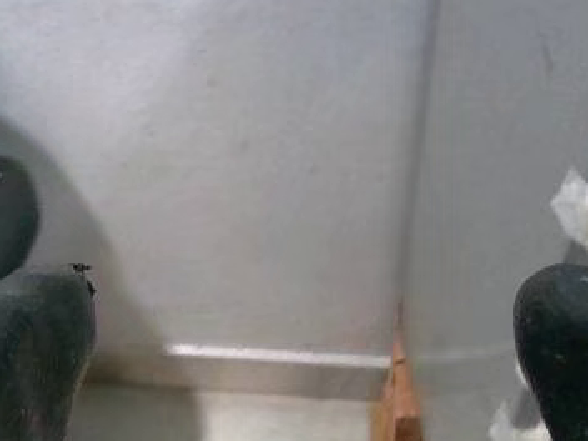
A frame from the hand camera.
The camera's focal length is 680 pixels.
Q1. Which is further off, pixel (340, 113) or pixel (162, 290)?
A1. Pixel (162, 290)

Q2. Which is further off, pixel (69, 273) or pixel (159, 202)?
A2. Pixel (159, 202)

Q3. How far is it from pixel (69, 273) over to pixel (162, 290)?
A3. 89.8 centimeters

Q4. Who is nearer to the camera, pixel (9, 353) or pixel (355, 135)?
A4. Pixel (9, 353)

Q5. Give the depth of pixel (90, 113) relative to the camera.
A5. 84.9 centimeters

